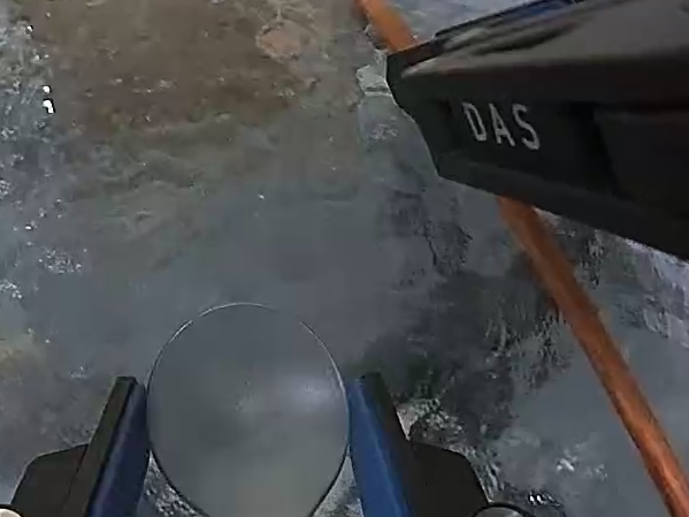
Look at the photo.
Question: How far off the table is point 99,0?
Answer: 0.0 cm

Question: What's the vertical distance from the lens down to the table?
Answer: 12.8 cm

